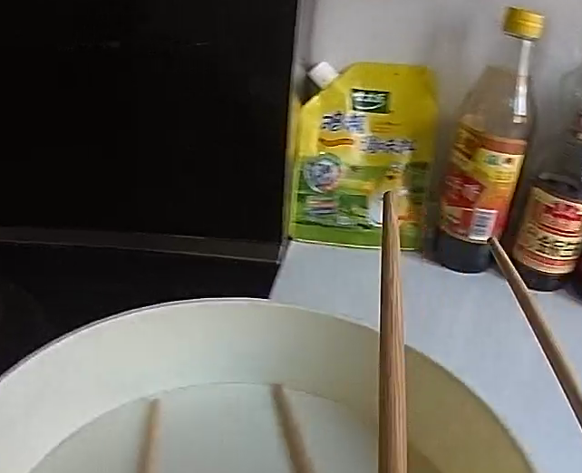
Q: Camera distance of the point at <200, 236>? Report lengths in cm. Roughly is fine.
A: Its depth is about 51 cm.
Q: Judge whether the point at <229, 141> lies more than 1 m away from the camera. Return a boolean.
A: false
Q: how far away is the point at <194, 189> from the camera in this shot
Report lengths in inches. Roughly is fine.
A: It's about 19 in away.
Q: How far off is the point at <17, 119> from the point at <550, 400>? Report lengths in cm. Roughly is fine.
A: Straight line: 52 cm.
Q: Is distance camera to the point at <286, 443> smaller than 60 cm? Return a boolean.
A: true
